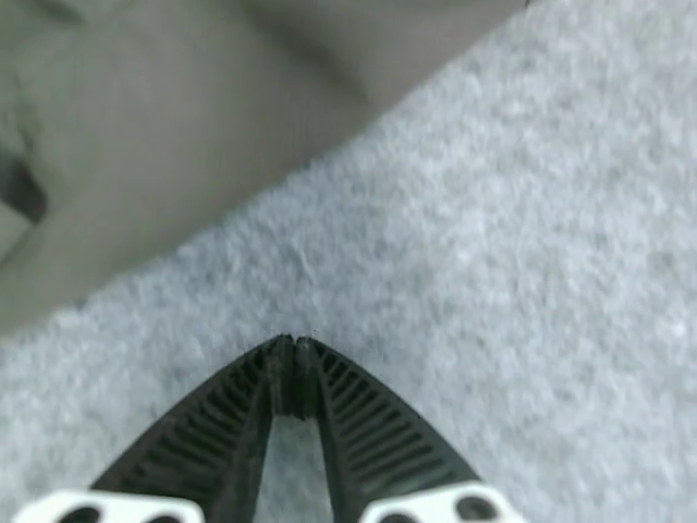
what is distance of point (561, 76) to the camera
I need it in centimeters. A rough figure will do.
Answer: Roughly 16 centimeters from the viewpoint.
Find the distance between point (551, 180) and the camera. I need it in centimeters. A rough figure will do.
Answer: 15 centimeters.
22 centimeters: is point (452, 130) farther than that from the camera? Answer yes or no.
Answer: No
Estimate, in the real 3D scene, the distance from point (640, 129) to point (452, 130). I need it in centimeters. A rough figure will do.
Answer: Estimated: 6 centimeters.
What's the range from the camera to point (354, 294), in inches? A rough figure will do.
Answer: Somewhere near 6 inches.
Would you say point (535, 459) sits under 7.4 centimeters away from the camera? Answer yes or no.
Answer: No
